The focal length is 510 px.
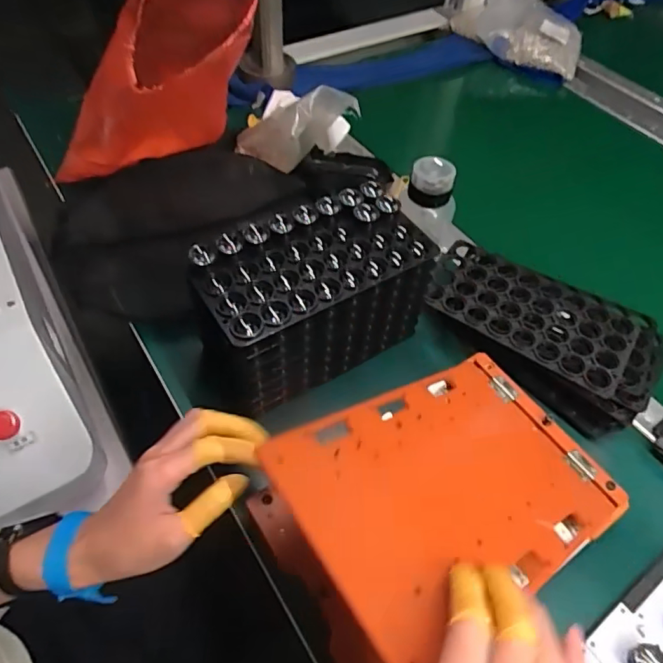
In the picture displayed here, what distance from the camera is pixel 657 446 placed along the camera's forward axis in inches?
17.81

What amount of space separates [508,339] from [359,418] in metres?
0.18

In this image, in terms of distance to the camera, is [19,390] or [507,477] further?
[19,390]

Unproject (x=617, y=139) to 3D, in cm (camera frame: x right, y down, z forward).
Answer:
(44.8, -30.1, 78.8)

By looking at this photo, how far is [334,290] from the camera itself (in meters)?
0.40

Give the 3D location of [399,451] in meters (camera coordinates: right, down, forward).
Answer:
(0.048, 0.084, 0.357)

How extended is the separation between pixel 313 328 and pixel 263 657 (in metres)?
0.37

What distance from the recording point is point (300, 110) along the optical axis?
544 millimetres

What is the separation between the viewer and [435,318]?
20.09 inches

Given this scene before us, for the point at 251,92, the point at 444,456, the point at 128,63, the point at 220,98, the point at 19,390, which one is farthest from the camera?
the point at 251,92

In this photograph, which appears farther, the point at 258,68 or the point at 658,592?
the point at 258,68

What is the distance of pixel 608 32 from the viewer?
105.2cm

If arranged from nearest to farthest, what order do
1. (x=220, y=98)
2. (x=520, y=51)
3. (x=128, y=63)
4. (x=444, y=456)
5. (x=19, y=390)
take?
(x=444, y=456)
(x=128, y=63)
(x=19, y=390)
(x=220, y=98)
(x=520, y=51)

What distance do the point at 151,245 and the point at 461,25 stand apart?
762 mm

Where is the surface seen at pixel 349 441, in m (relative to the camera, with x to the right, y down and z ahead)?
(0.012, 0.075, 0.346)

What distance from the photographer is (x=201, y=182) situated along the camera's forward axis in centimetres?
61.2

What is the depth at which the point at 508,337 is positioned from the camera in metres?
0.47

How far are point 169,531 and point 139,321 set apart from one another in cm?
22.1

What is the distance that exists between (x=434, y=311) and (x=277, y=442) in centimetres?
24.3

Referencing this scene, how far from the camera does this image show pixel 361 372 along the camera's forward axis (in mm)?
540

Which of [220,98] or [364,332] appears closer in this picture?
[364,332]

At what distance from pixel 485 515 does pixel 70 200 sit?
0.58 meters

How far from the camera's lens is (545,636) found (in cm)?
25.5
